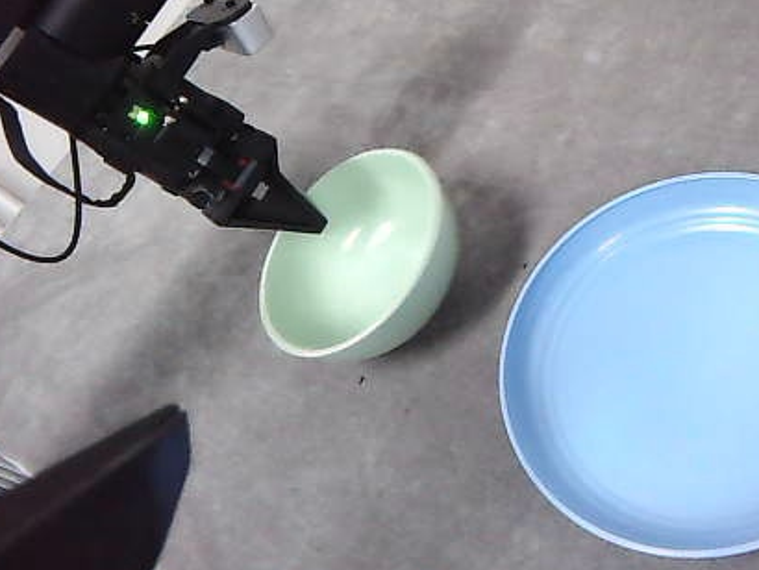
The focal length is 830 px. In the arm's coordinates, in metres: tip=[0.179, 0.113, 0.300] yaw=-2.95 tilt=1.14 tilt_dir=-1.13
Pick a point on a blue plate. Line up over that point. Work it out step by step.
Blue plate: at (711, 363)
Going straight down, the gripper lands: below the picture
Gap right in the picture ≈ -0.015 m
Gap up in the picture ≈ 0.159 m
Picture right, in the arm's axes = (cos(yaw), sin(yaw)) = (cos(-2.95), sin(-2.95)) = (-0.982, -0.190)
Picture up, in the arm's axes = (-sin(yaw), cos(yaw)) = (0.190, -0.982)
Move = gap right × picture right + gap up × picture up = -0.015 × (-0.982, -0.190) + 0.159 × (0.190, -0.982) = (0.045, -0.153) m
New position = tip + move = (0.179, 0.113) + (0.045, -0.153) = (0.224, -0.040) m
Distance to move = √(0.045² + (-0.153)²) = 0.159 m
Lined up to begin with (within 0.02 m)? 0.159 ≥ 0.02, so no
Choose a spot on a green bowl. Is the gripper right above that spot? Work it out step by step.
Green bowl: at (360, 256)
Going straight down, the gripper lands: below the picture
Gap right in the picture ≈ -0.215 m
Gap up in the picture ≈ 0.272 m
Picture right, in the arm's axes = (cos(yaw), sin(yaw)) = (cos(-2.95), sin(-2.95)) = (-0.982, -0.190)
Picture up, in the arm's axes = (-sin(yaw), cos(yaw)) = (0.190, -0.982)
Move = gap right × picture right + gap up × picture up = -0.215 × (-0.982, -0.190) + 0.272 × (0.190, -0.982) = (0.263, -0.226) m
New position = tip + move = (0.179, 0.113) + (0.263, -0.226) = (0.442, -0.113) m
Distance to move = √(0.263² + (-0.226)²) = 0.347 m
Lined up (within 0.02 m)? 0.347 ≥ 0.02, so no
